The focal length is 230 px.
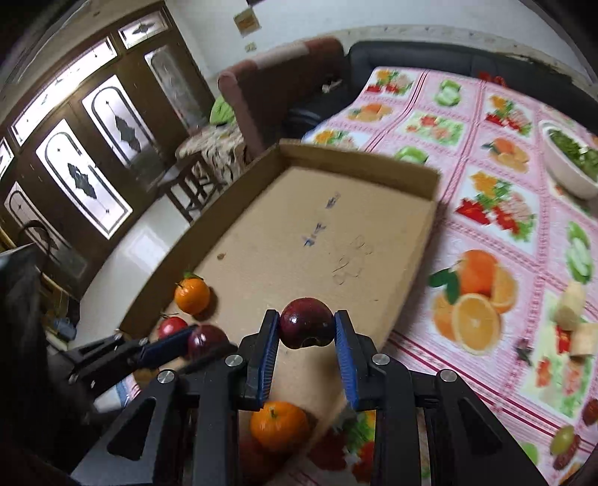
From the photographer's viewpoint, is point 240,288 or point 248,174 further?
point 248,174

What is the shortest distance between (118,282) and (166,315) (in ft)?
7.798

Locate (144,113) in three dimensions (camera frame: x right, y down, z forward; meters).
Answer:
(-1.917, -1.726, 1.837)

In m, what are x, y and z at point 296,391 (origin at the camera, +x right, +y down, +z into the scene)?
(-0.006, 0.093, 0.140)

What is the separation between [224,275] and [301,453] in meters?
0.172

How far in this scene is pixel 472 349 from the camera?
122mm

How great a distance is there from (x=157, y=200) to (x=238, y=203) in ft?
9.721

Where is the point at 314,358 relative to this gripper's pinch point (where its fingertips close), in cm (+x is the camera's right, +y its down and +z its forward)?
(0.5, 3.4, 2.2)

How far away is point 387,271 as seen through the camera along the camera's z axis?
17.4 centimetres

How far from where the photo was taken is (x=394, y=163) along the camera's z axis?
199mm

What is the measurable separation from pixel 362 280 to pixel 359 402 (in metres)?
0.119

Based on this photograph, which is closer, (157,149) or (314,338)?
(314,338)

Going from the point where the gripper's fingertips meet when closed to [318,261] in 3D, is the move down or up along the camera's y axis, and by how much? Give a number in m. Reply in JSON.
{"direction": "up", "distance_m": 0.033}

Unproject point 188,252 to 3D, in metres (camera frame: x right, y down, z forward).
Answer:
(-0.126, -0.006, 0.226)

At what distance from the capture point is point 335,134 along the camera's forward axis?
0.325 metres

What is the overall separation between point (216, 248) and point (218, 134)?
203.3cm

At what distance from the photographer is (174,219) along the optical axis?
2010 mm

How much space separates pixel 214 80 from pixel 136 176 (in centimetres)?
160.9

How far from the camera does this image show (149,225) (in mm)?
2174

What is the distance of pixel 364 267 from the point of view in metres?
0.182

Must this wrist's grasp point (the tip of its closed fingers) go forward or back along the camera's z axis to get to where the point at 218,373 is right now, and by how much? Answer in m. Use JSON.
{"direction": "back", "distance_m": 0.059}

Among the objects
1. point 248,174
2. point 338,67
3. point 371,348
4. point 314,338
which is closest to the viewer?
point 371,348

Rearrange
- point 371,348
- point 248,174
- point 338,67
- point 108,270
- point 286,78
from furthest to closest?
1. point 108,270
2. point 338,67
3. point 286,78
4. point 248,174
5. point 371,348

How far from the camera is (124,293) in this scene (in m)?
1.650

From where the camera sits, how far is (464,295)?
0.480 ft

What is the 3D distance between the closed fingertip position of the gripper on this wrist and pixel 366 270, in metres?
0.074

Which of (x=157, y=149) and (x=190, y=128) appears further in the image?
(x=190, y=128)
